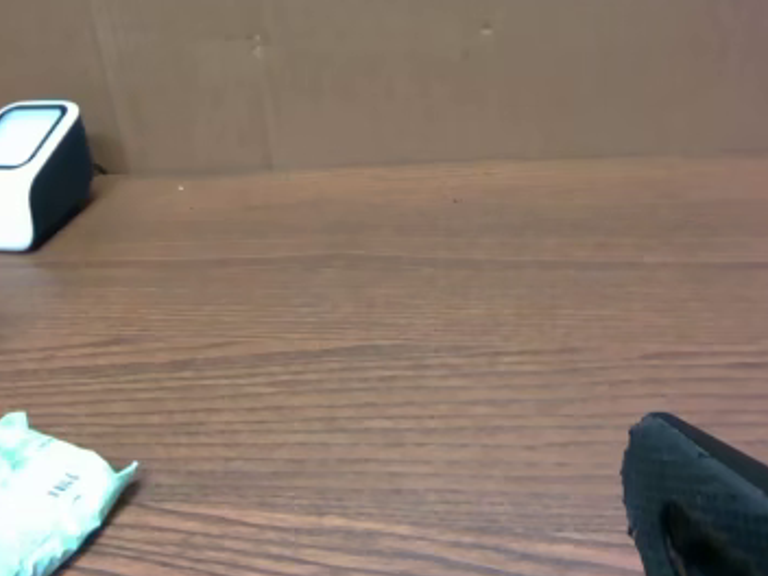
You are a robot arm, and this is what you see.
left/right distance from the fingertips to the teal packet
(Unit: cm) Digits only. Use signs: + is right.
Answer: -12.1
In this camera frame, is the teal packet above or below where the gripper is pointing, i.e. should it move up or down?
Answer: down
Distance the end effector must still advance to come level with the teal packet, in cm? Digits only.
Answer: 14.7
